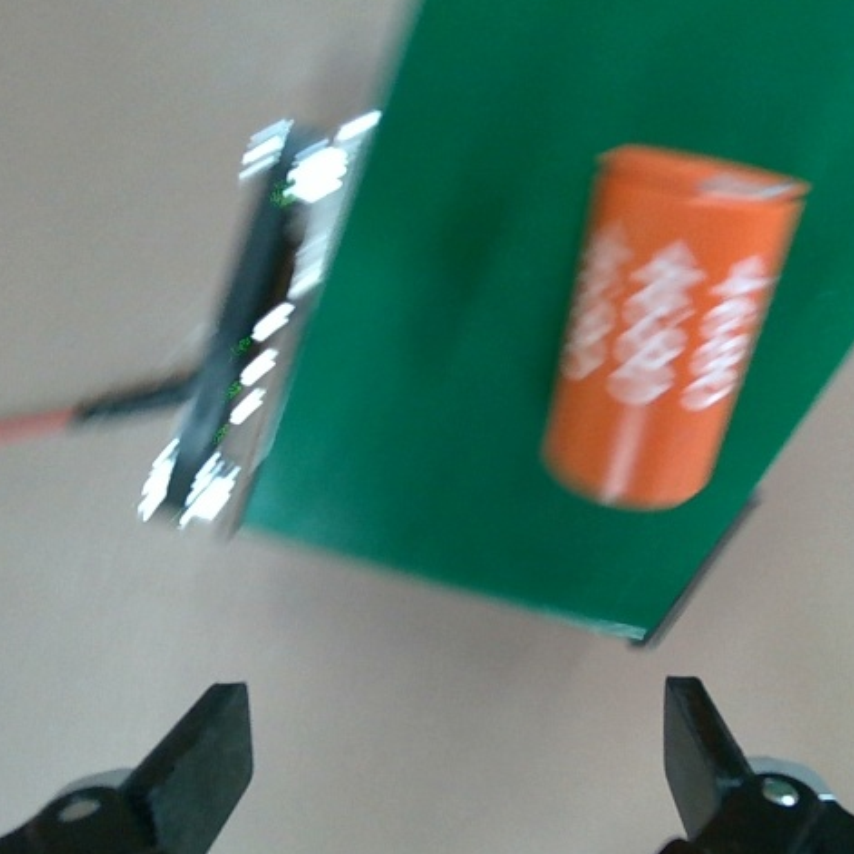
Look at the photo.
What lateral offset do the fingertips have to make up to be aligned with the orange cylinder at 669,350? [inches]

Roughly 1.9 inches right.

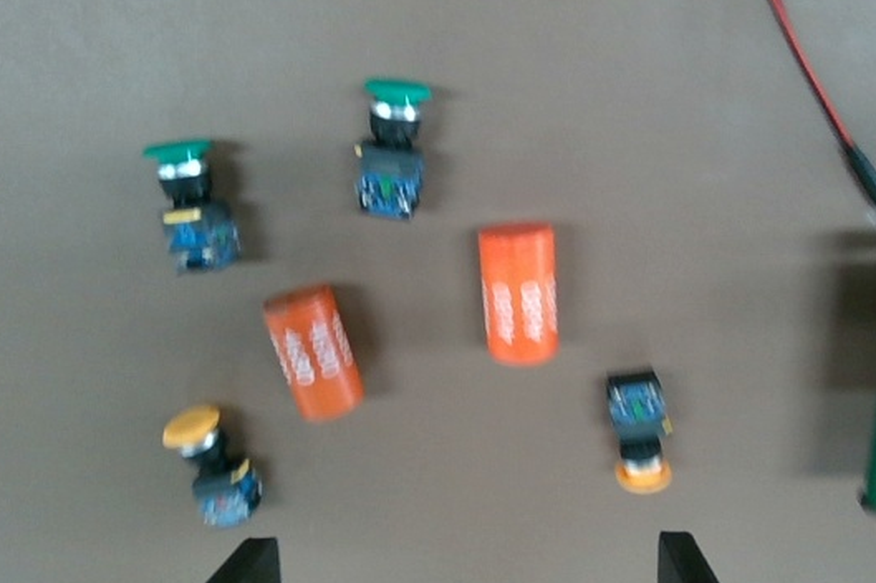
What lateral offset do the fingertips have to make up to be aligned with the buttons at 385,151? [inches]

Roughly 2.6 inches left.

